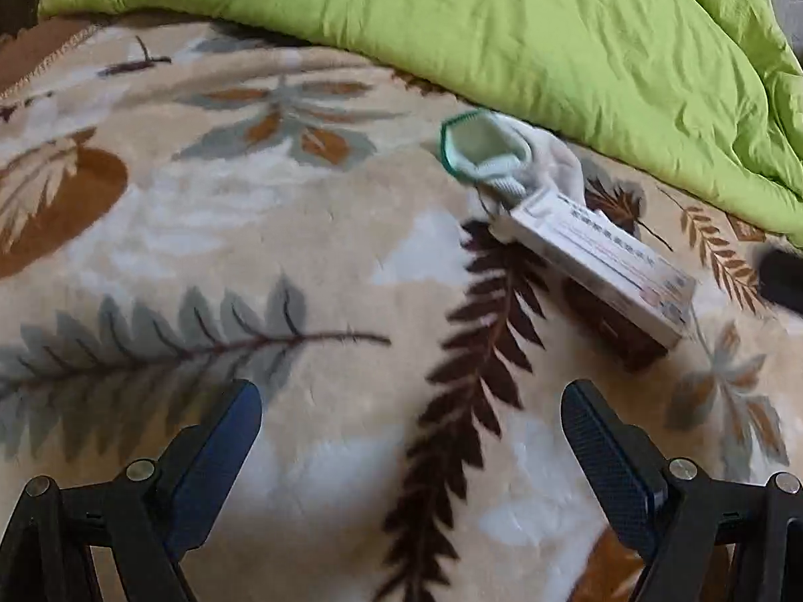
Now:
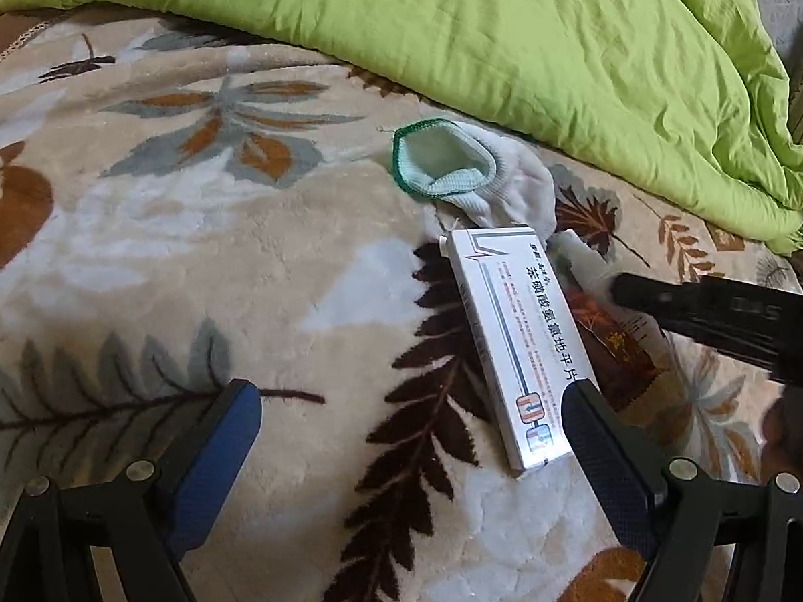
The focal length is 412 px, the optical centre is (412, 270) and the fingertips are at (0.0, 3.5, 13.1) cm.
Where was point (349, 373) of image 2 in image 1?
[411, 321]
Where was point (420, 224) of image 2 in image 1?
[465, 203]
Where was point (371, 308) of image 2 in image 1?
[429, 268]
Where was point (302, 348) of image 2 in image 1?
[370, 299]
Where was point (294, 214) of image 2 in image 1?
[357, 189]
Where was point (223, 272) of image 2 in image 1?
[296, 237]
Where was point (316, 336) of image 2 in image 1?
[382, 289]
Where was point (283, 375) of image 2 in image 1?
[354, 322]
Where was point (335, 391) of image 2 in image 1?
[400, 336]
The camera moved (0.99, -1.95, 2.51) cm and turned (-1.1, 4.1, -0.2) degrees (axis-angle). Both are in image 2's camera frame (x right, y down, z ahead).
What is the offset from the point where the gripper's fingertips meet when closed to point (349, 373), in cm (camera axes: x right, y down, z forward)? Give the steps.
Same point in image 1: (411, 321)
Lens distortion: small
Without the rotation = (411, 321) rotated by (1.1, -4.1, 0.2) degrees = (381, 313)
Parallax in y = 313 − 373 = -60 px
Pixels from centre = 313 − 270 = 43 px
Depth = (focal length × move down − pixels from centre × move ahead) ÷ parallax = (412 × (-1.95) − 43 × 2.51) ÷ (-60) = (-803.4 − 107.93) ÷ (-60) = -911.33 ÷ (-60) = 15.2 cm
Right of the camera = (x − centre x) × depth ÷ focal length = (349 − 412) × 15.2 ÷ 412 = -2.3 cm
Down from the camera = (y − centre y) × depth ÷ focal length = (373 − 270) × 15.2 ÷ 412 = 3.8 cm
From the fingertips = (right, down, depth) − fingertips = (-2.3, 3.8, 15.2) − (0.0, 3.5, 13.1) = (-2.3, 0.3, 2.1) cm
Is that point where the fingertips would close? no
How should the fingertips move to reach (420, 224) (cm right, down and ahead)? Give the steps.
Same point in image 1: (465, 203)
Lens distortion: small
Without the rotation = (465, 203) rotated by (1.1, -4.1, 0.2) degrees = (436, 195)
Parallax in y = 195 − 224 = -29 px
Pixels from centre = 195 − 270 = -75 px
Depth = (focal length × move down − pixels from centre × move ahead) ÷ parallax = (412 × (-1.95) − (-75) × 2.51) ÷ (-29) = (-803.4 − (-188.25)) ÷ (-29) = -615.15 ÷ (-29) = 21.2 cm
Right of the camera = (x − centre x) × depth ÷ focal length = (420 − 412) × 21.2 ÷ 412 = 0.4 cm
Down from the camera = (y − centre y) × depth ÷ focal length = (224 − 270) × 21.2 ÷ 412 = -2.4 cm
From the fingertips = (right, down, depth) − fingertips = (0.4, -2.4, 21.2) − (0.0, 3.5, 13.1) = (0.4, -5.9, 8.1) cm
Is that point where the fingertips would close? no
